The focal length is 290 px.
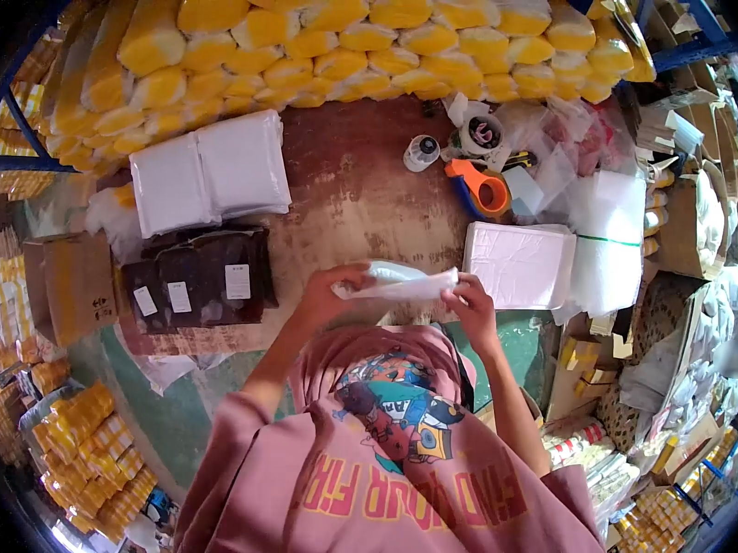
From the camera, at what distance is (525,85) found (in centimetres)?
43.9

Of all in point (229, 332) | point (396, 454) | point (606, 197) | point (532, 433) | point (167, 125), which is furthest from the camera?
point (229, 332)

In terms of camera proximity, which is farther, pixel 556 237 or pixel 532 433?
pixel 556 237

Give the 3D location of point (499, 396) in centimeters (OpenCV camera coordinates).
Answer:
(20.4, 19.1, 38.5)

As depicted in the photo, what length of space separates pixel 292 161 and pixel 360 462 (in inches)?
23.38

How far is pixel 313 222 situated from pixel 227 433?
1.541 feet

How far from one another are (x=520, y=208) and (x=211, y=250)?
681 mm

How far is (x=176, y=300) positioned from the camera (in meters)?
0.52

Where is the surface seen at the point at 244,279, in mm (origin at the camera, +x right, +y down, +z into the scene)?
(-244, 7, 518)

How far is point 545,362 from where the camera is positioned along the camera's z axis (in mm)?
1459

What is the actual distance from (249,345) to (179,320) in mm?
200

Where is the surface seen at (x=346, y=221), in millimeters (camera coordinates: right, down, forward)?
(-50, -123, 626)

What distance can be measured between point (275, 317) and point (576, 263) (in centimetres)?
76.7

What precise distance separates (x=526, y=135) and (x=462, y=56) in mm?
283

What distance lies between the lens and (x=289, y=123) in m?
0.57

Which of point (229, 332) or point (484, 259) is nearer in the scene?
point (484, 259)

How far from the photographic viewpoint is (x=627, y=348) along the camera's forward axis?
1045 mm

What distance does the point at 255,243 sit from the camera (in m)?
0.53

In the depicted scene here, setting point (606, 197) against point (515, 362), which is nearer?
point (606, 197)

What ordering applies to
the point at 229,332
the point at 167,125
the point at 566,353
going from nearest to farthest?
the point at 167,125 < the point at 229,332 < the point at 566,353

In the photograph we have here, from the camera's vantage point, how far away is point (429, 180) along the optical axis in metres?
0.62

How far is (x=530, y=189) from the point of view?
0.56 m

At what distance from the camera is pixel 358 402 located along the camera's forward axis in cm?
34.0
